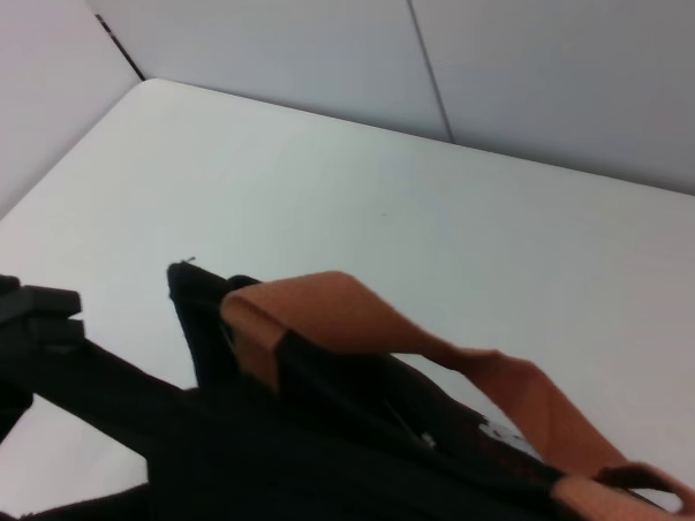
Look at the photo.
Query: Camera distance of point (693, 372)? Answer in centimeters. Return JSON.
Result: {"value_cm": 38.3}
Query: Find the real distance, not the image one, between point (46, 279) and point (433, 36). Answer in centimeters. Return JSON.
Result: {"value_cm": 40.3}
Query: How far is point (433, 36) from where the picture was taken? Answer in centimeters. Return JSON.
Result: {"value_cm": 46.6}
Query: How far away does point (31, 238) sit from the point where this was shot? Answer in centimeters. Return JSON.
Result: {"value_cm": 68.1}
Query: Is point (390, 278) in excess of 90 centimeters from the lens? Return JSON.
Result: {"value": false}
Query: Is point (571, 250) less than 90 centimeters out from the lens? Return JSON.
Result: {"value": true}
